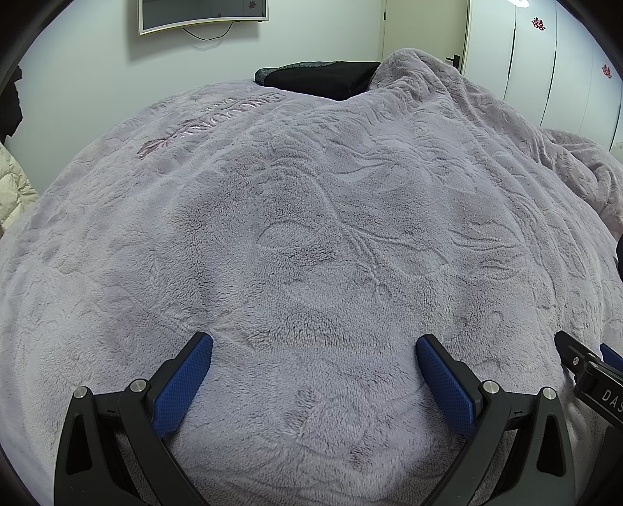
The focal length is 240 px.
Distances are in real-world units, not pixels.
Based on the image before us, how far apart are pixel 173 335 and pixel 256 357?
35mm

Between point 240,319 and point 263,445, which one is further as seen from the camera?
point 240,319

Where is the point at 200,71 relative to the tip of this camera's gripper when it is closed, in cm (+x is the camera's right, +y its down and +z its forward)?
(-32.2, -60.7, 35.1)

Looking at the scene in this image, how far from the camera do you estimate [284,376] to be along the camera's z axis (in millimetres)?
76

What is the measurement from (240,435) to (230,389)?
1.8 cm

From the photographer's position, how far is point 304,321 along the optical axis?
0.086 m

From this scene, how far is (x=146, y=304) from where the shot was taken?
8.4 cm

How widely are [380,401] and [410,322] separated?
0.033m

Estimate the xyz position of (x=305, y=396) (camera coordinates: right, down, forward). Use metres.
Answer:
(-0.001, 0.045, 0.071)

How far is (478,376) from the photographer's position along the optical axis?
0.066 meters

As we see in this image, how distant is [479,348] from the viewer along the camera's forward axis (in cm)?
7.2

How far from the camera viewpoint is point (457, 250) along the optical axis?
9.4 cm

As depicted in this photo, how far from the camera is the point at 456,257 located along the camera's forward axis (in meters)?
0.093

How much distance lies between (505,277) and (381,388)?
0.077 meters

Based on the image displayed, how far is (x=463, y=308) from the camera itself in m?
0.083

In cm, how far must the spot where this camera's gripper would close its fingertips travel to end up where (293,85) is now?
39.2

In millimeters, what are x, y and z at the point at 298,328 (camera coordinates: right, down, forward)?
(-4, 24, 85)

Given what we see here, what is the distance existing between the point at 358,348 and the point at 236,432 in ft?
0.173

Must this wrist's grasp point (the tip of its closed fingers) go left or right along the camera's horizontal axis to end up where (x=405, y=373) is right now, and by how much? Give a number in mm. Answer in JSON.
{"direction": "right", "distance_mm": 36}

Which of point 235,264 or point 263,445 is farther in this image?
point 235,264

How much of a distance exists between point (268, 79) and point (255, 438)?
1.715ft

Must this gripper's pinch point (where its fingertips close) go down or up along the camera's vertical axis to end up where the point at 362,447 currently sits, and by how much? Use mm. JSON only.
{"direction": "down", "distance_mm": 26}

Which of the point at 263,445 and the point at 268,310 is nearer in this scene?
the point at 263,445

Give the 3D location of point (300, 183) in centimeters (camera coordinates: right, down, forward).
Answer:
(-0.4, -4.0, 11.4)

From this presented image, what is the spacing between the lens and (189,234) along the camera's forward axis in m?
0.101
